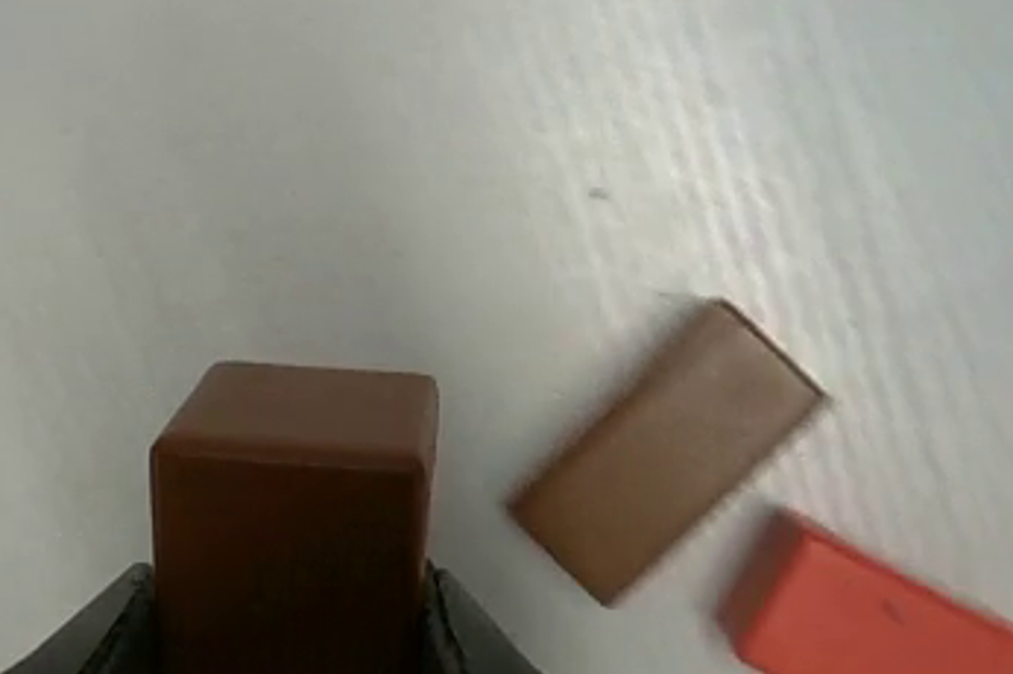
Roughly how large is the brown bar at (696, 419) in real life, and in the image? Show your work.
Actual span ~ 5.8 cm
Edge pixels: (557, 560), (772, 344)
Apparent span = sqrt((772 - 557)**2 + (560 - 344)**2) = 305 px
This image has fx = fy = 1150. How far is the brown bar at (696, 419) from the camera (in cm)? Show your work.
Distance = focal length * actual span / apparent span = 1150 * 5.8 / 305 = 21.9 cm
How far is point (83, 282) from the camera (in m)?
0.270
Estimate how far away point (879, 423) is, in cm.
24.5
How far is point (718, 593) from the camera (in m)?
0.255
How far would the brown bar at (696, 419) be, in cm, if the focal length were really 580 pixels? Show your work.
Distance = focal length * actual span / apparent span = 580 * 5.8 / 305 = 11.0 cm
